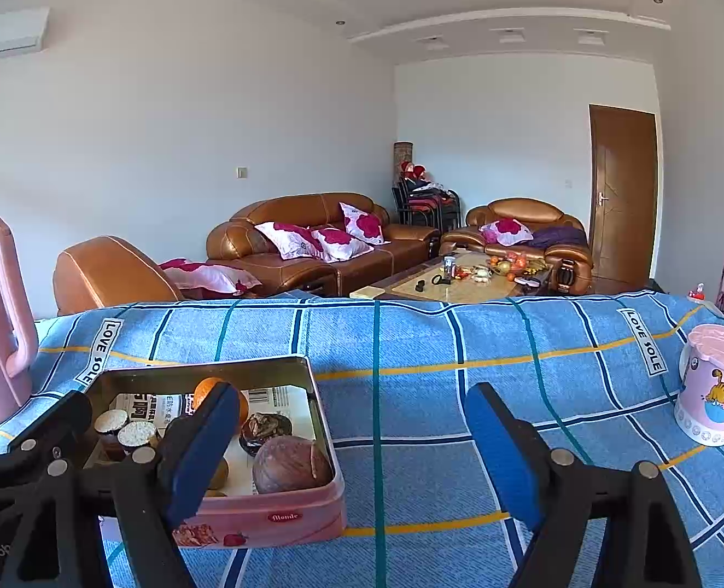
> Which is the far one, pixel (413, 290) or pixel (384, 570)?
Pixel (413, 290).
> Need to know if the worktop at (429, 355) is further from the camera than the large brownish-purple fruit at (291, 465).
Yes.
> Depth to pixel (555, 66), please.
285.9 cm.
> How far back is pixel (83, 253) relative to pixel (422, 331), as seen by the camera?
58.2 cm.
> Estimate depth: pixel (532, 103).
319.2 cm.
